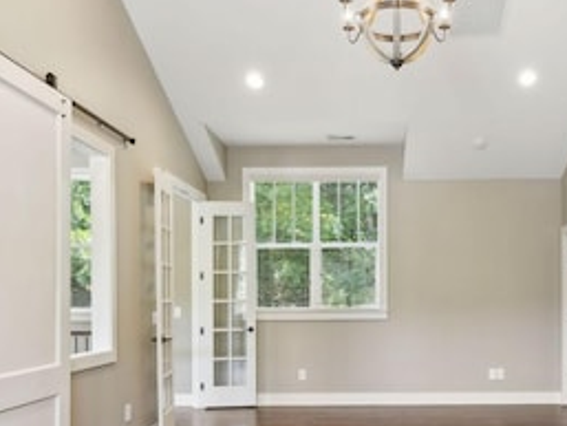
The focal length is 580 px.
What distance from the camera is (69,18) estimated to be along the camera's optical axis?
4189 mm

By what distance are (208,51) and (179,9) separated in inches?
17.4

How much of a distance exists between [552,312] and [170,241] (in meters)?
4.12

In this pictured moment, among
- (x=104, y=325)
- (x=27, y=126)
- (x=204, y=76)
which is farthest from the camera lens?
(x=204, y=76)

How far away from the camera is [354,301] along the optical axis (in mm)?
6631

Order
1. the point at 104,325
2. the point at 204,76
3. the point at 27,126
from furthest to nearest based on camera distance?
1. the point at 204,76
2. the point at 104,325
3. the point at 27,126

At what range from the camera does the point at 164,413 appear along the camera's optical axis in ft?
16.2

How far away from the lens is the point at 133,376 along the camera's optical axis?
468cm

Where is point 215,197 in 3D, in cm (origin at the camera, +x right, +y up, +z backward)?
(-71, 12, -699)

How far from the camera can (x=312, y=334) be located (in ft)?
21.5

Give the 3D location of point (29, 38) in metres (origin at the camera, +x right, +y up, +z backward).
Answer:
(-1.34, 0.91, -3.70)

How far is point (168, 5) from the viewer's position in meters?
5.01

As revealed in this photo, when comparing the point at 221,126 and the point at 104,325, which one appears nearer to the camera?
the point at 104,325

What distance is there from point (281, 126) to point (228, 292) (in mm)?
1872

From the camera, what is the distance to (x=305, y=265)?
6810 millimetres

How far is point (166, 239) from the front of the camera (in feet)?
17.4

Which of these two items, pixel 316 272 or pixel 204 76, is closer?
pixel 204 76

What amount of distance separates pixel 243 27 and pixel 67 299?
268 centimetres

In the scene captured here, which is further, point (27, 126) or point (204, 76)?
point (204, 76)

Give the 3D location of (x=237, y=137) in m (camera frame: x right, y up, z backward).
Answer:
(-0.43, 0.76, -6.73)

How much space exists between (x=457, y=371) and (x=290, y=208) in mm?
2703

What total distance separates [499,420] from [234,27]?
424 cm

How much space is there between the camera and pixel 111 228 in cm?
449
